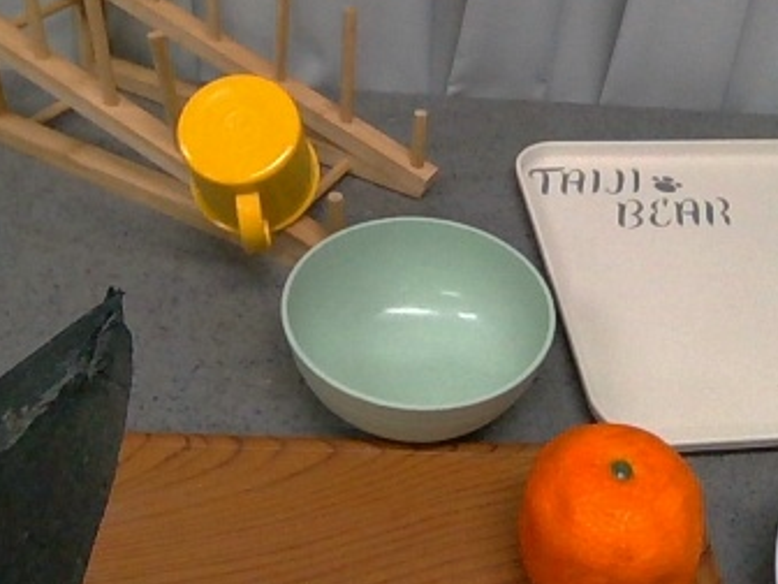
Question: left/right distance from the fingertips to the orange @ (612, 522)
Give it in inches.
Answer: 2.4 inches to the right

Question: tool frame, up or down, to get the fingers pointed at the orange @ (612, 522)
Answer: down

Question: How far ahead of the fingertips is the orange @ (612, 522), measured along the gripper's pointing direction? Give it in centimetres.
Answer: approximately 15.1 centimetres

